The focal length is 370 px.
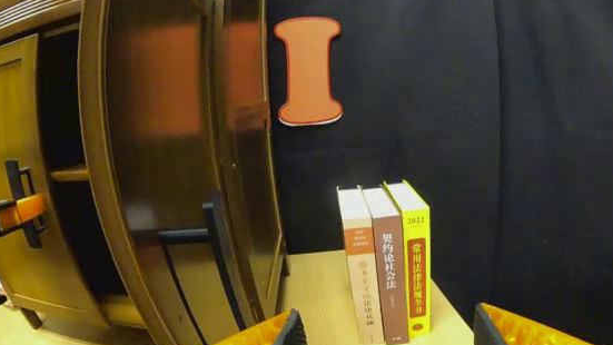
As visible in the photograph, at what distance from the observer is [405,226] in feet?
1.039

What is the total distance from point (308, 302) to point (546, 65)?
0.818 meters

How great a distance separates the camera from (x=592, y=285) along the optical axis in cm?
60.5

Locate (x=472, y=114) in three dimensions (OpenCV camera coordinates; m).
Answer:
(0.398, -0.165, 0.815)

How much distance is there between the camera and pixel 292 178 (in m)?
0.790

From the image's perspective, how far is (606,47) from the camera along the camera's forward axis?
0.553 metres

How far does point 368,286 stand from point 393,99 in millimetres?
568

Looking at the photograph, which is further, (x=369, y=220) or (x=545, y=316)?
(x=545, y=316)

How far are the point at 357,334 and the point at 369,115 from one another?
21.53 inches

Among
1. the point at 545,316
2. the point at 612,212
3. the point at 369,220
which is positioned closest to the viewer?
the point at 369,220

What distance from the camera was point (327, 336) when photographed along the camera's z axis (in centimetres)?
38.7

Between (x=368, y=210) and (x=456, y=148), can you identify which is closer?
(x=368, y=210)

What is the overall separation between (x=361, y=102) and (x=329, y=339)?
0.571 m

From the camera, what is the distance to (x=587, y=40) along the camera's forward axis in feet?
1.967

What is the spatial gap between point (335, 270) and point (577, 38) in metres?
0.788

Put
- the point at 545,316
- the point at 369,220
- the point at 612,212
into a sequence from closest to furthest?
1. the point at 369,220
2. the point at 612,212
3. the point at 545,316

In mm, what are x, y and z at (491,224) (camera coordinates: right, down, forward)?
(467, 151, 842)

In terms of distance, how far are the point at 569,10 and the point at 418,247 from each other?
799mm

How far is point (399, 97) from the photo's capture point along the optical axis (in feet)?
2.584

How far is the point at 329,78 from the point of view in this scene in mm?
773

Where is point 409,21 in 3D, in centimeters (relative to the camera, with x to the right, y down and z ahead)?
(23.3, -41.1, 78.0)

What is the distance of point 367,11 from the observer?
2.544ft
